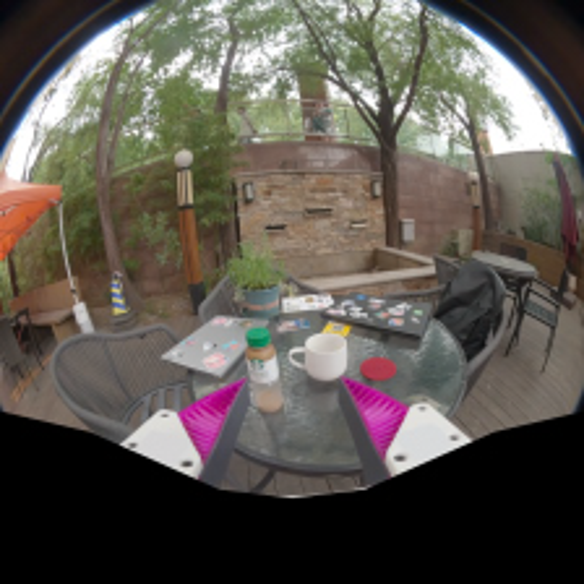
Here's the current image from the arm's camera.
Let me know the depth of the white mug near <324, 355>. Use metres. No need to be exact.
about 0.44 metres
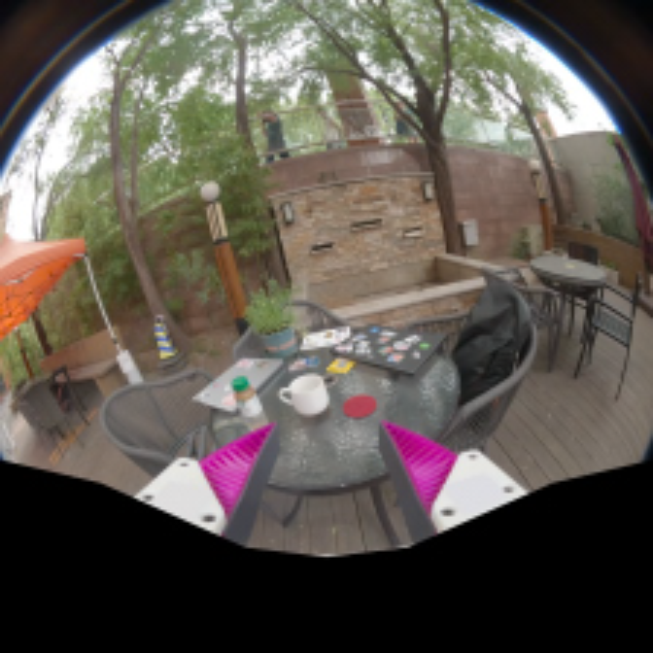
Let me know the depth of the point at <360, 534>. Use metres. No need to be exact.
about 0.85 metres
